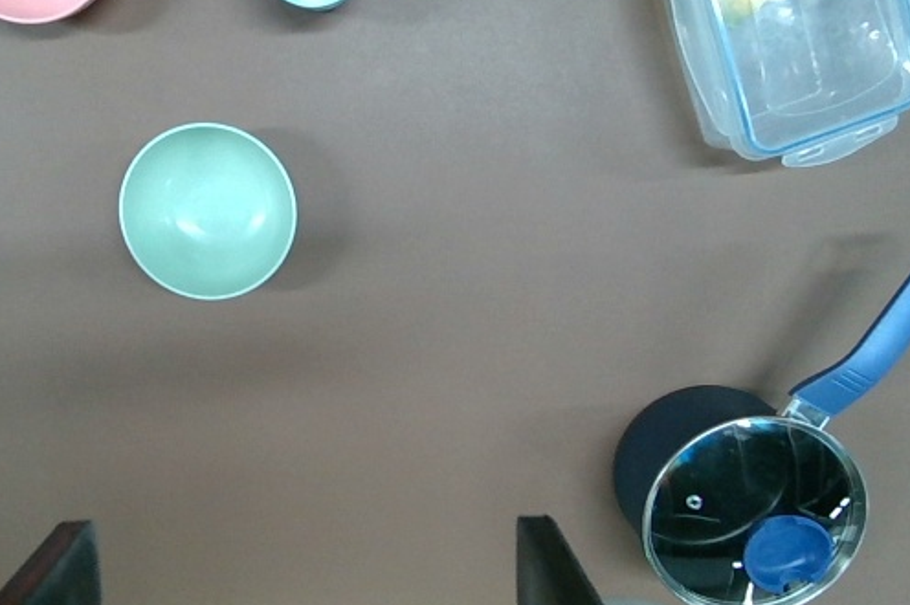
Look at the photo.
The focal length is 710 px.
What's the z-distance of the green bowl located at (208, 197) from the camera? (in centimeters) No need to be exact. Approx. 57 cm.
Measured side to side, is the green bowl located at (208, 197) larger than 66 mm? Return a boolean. True
